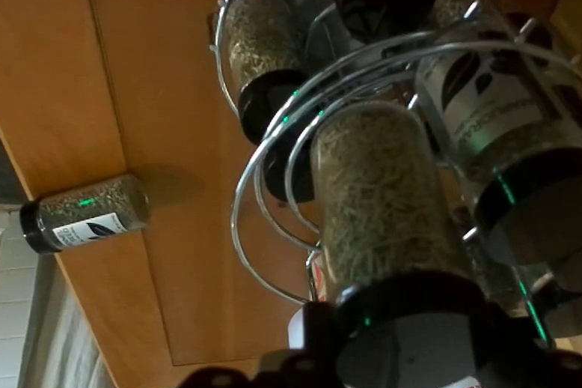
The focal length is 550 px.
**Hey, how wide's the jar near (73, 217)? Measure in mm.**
44

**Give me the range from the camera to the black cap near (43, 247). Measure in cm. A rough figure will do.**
44

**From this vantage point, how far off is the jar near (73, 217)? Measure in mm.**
430

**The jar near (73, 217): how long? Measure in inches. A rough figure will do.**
4

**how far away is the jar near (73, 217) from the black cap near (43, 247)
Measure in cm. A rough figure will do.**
4

